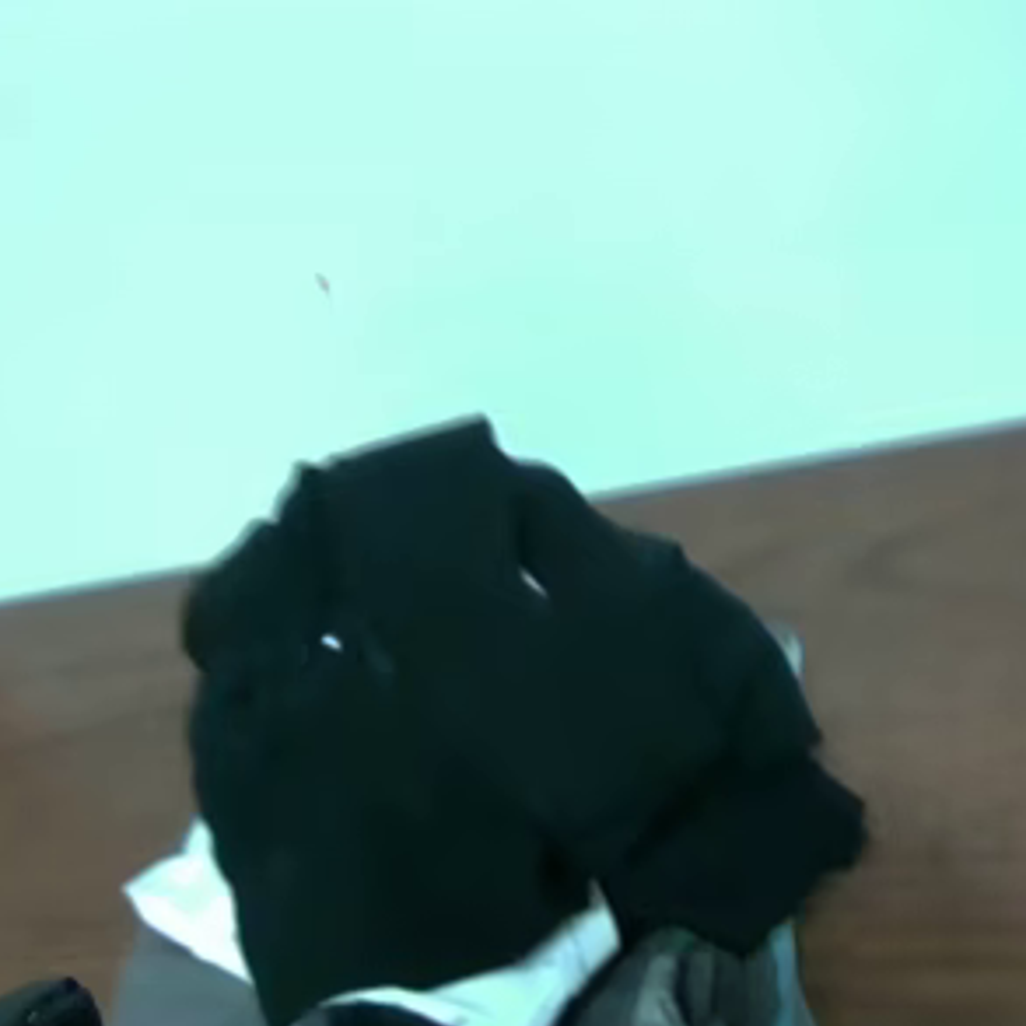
[request] Starting from the fabric at (491, 698), which way in the image do you go to reach the white garment at (502, 1010): up or down?
[reply] down
[request] Is the measured width of the fabric at (491, 698) above 9 cm? (Y/N)
[reply] Y
